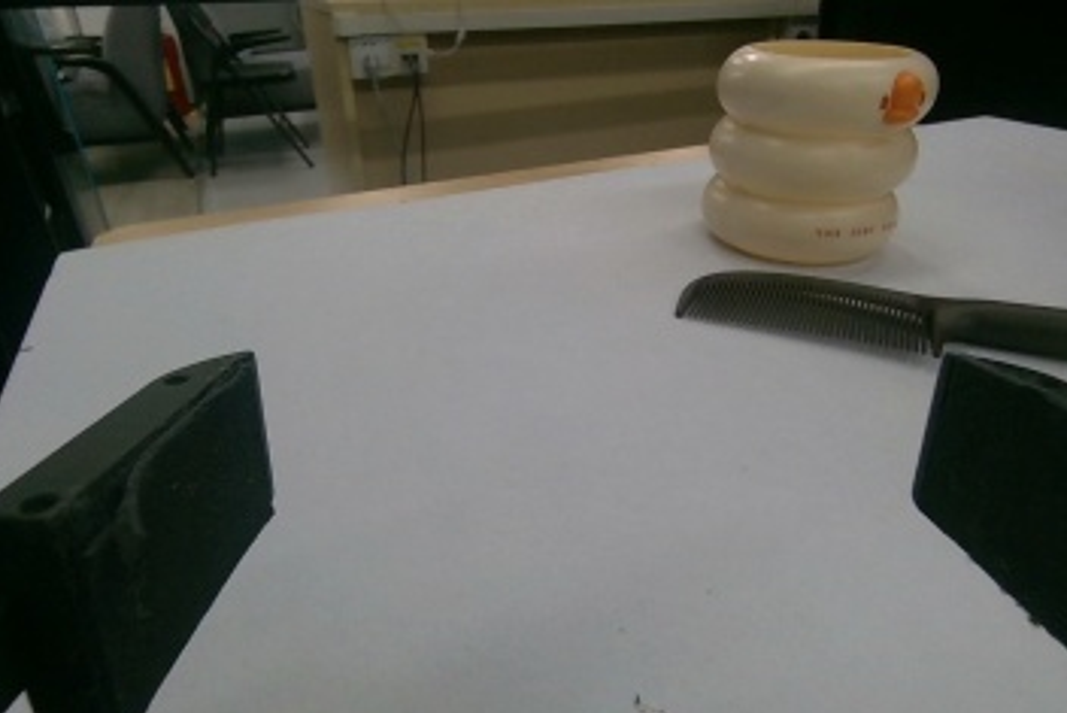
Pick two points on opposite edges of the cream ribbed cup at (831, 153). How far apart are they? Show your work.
True span ≈ 10.0 cm
Edges: (710, 139), (915, 163)
Apparent span = √((915 - 710)² + (163 - 139)²) = 206 px
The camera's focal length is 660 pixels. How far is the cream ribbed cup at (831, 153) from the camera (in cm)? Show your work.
Distance = focal length × true span / apparent span = 660 × 10.0 / 206 = 32.0 cm
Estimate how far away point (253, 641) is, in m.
0.16
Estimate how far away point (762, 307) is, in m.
0.30
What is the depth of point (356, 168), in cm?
158.2
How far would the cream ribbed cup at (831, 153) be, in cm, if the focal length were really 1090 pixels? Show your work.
Distance = focal length × true span / apparent span = 1090 × 10.0 / 206 = 52.9 cm
